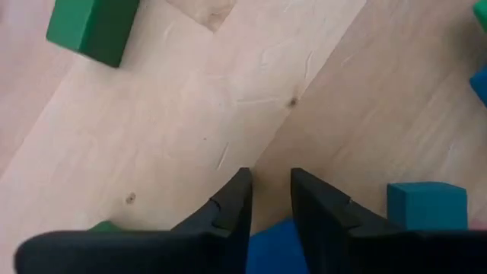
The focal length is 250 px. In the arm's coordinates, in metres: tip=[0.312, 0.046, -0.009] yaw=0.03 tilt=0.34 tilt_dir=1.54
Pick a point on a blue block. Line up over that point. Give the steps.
Blue block: at (271, 244)
Going straight down, the gripper lands at: (268, 182)
Offset right in the picture ≈ 0.001 m
Offset up in the picture ≈ -0.027 m
Picture right, in the arm's axes = (cos(yaw), sin(yaw)) = (cos(0.03), sin(0.03)) = (1.000, 0.030)
Picture up, in the arm's axes = (-sin(yaw), cos(yaw)) = (-0.030, 1.000)
Move = offset right × picture right + offset up × picture up = 0.001 × (1.000, 0.030) + (-0.027) × (-0.030, 1.000) = (0.002, -0.027) m
Goal = tip + move = (0.312, 0.046) + (0.002, -0.027) = (0.314, 0.019) m
Length of the move = √(0.002² + (-0.027)²) = 0.027 m
Lined up to begin with (within 0.02 m)? 0.027 ≥ 0.02, so no
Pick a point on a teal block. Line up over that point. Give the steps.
Teal block: at (426, 206)
Going straight down, the gripper lands at: (268, 182)
Offset right in the picture ≈ 0.060 m
Offset up in the picture ≈ -0.007 m
Picture right, in the arm's axes = (cos(yaw), sin(yaw)) = (cos(0.03), sin(0.03)) = (1.000, 0.030)
Picture up, in the arm's axes = (-sin(yaw), cos(yaw)) = (-0.030, 1.000)
Move = offset right × picture right + offset up × picture up = 0.060 × (1.000, 0.030) + (-0.007) × (-0.030, 1.000) = (0.060, -0.005) m
Goal = tip + move = (0.312, 0.046) + (0.060, -0.005) = (0.372, 0.041) m
Length of the move = √(0.060² + (-0.005)²) = 0.060 m
Lined up to begin with (within 0.02 m)? 0.060 ≥ 0.02, so no
